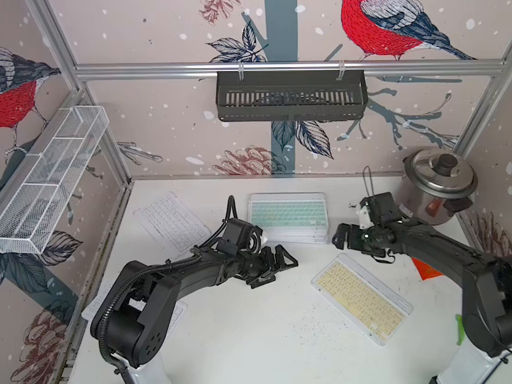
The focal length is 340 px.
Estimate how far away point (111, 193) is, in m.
1.220
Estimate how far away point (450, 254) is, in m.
0.569
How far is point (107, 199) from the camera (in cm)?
118.7
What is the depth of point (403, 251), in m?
0.687
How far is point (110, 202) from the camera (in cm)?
119.9
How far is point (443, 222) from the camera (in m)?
1.069
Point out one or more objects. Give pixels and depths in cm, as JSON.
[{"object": "steel rice cooker", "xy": [438, 175], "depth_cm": 96.6}, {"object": "black hanging wire basket", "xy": [272, 100], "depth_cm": 106.7}]
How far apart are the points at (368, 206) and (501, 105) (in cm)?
57.6
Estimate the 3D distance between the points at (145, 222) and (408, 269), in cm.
83.4
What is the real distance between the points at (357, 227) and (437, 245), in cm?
28.1
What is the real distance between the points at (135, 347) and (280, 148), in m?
0.861
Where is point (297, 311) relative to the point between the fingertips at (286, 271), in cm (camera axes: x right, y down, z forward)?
2.8, 10.9, 0.6
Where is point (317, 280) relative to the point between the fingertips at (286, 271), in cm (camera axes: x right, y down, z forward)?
9.1, 3.9, 6.2
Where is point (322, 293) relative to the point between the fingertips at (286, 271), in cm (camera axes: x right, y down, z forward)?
10.1, 7.1, 3.8
